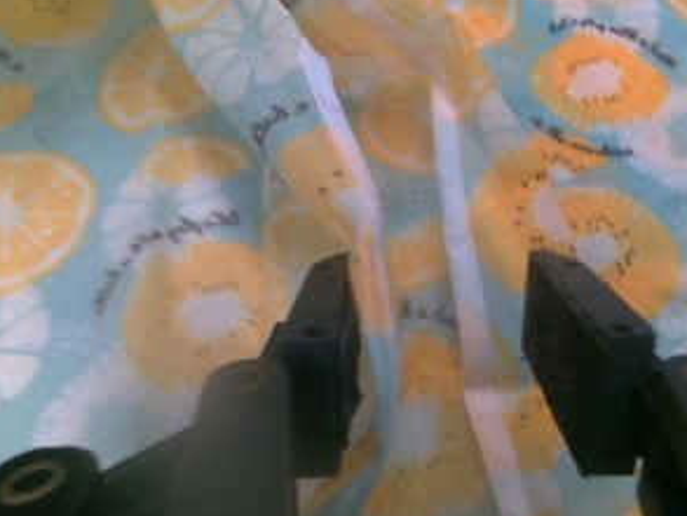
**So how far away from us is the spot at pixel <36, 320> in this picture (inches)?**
5.9 inches.

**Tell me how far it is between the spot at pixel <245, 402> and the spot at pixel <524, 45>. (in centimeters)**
16.0 centimeters.

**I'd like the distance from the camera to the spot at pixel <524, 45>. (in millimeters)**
172 millimeters.

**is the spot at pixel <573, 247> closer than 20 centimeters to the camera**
Yes.

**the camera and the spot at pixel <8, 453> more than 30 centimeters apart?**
No.

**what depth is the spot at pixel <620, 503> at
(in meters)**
0.088 meters.

